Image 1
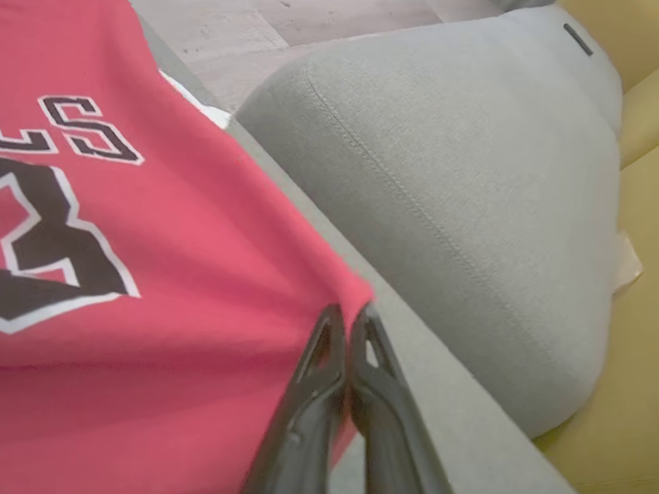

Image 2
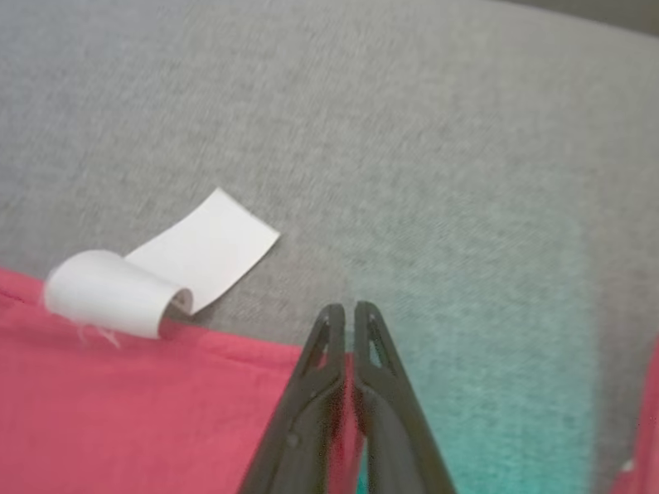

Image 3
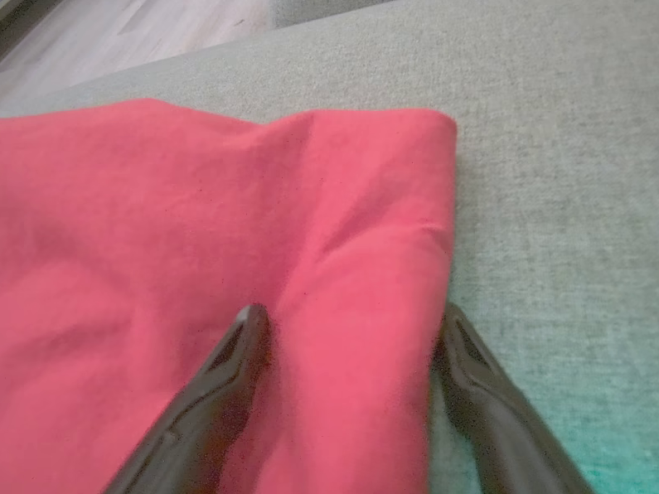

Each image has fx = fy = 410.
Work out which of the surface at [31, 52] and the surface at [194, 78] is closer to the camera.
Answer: surface at [194, 78]
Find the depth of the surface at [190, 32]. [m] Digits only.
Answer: 1.345
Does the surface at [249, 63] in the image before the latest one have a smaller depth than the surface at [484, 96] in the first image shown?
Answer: yep
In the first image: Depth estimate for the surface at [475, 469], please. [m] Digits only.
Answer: 0.246
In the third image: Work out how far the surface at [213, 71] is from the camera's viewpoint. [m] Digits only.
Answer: 0.249
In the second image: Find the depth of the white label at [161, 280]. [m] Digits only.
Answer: 0.101
